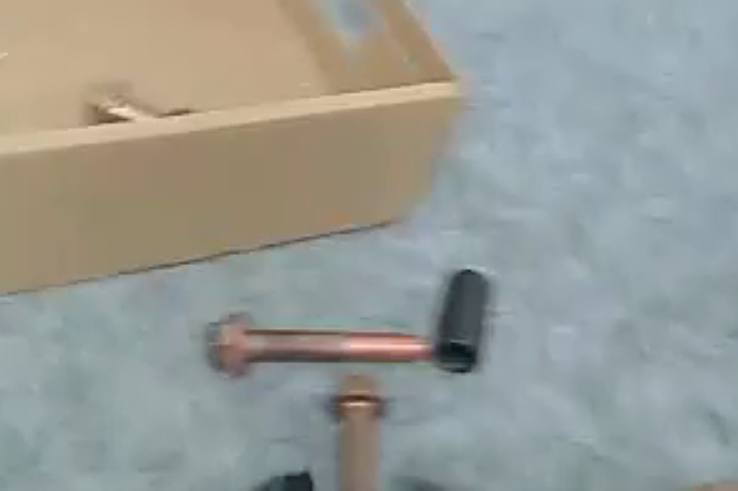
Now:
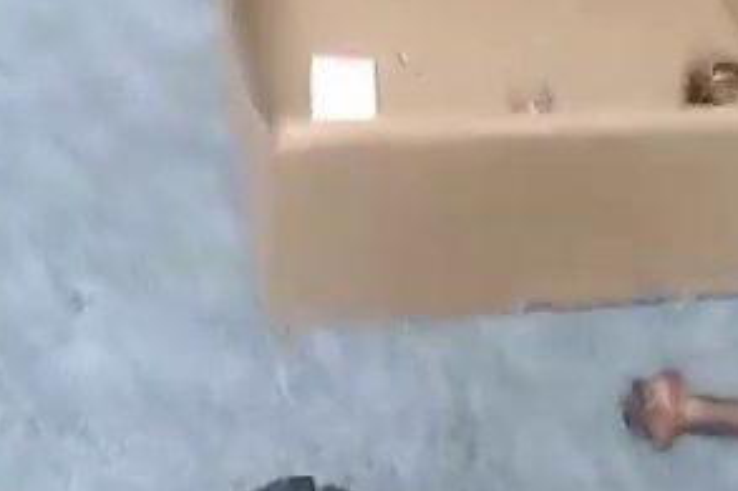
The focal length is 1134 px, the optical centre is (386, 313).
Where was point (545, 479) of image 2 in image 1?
[144, 412]
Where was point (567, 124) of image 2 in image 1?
[124, 133]
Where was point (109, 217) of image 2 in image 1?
out of view
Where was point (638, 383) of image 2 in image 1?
[211, 327]
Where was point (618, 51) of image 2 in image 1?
[185, 39]
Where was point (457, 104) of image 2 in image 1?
[45, 98]
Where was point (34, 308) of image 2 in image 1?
out of view
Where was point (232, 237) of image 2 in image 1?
out of view
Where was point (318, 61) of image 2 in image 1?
out of view
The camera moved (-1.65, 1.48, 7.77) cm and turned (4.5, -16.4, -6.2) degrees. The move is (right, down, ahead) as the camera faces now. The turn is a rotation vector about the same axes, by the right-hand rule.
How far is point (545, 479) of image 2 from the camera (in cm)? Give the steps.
Same point in image 1: (144, 412)
Lens distortion: small
With the camera's turn undone = (144, 412) rotated by (-4.5, 16.4, 6.2) degrees = (457, 491)
Shift in x = 457 − 545 = -88 px
Pixels from centre = 457 − 386 = 71 px
Depth = (focal length × move right − pixels from centre × move ahead) / shift = (1134 × (-1.65) − 71 × 7.77) / (-88) = (-1871.1 − 551.67) / (-88) = -2422.77 / (-88) = 27.5 cm
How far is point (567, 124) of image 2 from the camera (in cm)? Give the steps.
Same point in image 1: (124, 133)
Lens distortion: small
With the camera's turn undone = (124, 133) rotated by (-4.5, 16.4, 6.2) degrees = (469, 218)
Shift in x = 469 − 567 = -98 px
Pixels from centre = 469 − 386 = 83 px
Depth = (focal length × move right − pixels from centre × move ahead) / shift = (1134 × (-1.65) − 83 × 7.77) / (-98) = (-1871.1 − 644.91) / (-98) = -2516.01 / (-98) = 25.7 cm
